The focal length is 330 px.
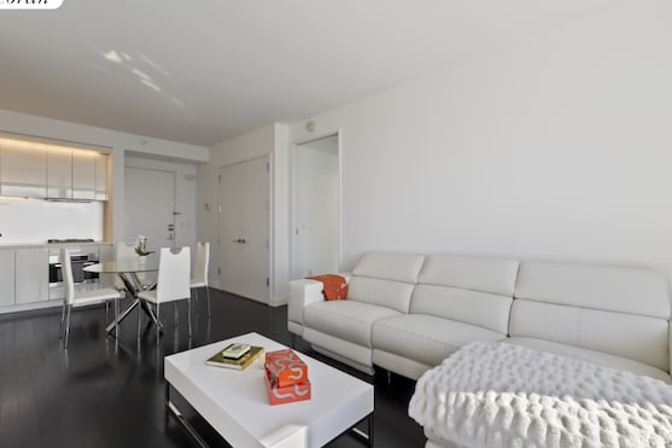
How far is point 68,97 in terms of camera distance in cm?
352

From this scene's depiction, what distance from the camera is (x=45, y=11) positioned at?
6.90 feet

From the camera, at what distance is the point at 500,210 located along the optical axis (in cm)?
285

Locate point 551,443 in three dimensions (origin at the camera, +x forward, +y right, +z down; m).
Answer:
(1.15, 0.72, 0.74)

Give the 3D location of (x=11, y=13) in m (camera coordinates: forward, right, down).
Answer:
(2.12, -2.25, -1.45)

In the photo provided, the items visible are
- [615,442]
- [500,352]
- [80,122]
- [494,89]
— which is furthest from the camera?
[80,122]

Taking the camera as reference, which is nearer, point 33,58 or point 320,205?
point 33,58

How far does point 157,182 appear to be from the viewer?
5944 mm

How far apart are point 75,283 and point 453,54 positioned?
538 centimetres

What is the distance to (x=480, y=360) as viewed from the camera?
1671 mm

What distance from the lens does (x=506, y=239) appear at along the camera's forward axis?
282 cm

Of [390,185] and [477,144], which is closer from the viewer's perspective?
[477,144]

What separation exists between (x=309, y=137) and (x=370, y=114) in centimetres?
102

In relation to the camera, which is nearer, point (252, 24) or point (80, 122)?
point (252, 24)

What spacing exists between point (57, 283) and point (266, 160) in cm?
330

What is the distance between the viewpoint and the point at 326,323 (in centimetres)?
271

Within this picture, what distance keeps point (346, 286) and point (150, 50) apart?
8.95ft

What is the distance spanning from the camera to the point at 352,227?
3.94 m

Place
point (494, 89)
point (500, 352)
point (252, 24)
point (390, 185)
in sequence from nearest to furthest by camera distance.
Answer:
point (500, 352) < point (252, 24) < point (494, 89) < point (390, 185)

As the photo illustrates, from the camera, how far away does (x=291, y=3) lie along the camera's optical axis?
2141 millimetres

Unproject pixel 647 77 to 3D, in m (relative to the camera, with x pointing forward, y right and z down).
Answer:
(2.23, 2.01, -0.95)

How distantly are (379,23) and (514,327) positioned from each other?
2.35m

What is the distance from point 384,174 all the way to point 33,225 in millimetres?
5062
